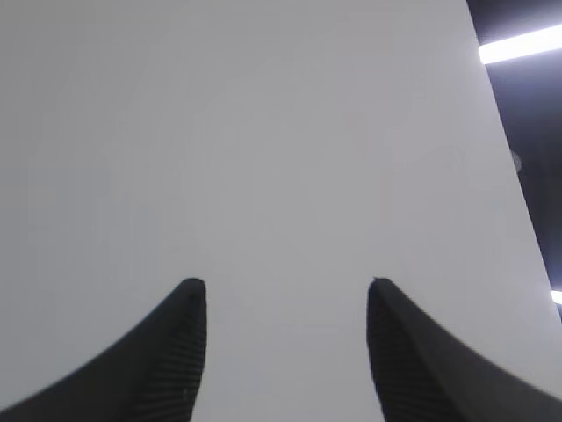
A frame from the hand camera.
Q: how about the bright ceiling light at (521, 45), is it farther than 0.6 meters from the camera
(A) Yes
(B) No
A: A
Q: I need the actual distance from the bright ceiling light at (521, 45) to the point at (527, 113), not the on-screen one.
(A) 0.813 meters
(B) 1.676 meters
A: A
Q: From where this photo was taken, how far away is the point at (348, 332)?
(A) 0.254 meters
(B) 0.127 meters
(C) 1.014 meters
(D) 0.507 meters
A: D
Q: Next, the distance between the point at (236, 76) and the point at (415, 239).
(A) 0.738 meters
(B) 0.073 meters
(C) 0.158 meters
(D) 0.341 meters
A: D
